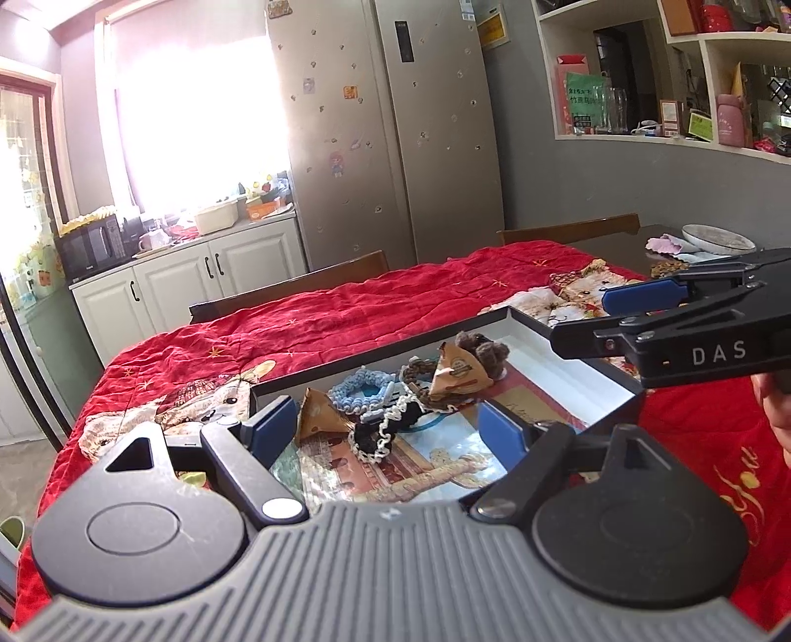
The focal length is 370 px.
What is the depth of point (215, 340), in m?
0.552
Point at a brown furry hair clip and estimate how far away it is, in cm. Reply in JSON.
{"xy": [493, 353], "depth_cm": 34.6}
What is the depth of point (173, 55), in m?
1.541
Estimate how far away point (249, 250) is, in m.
1.714
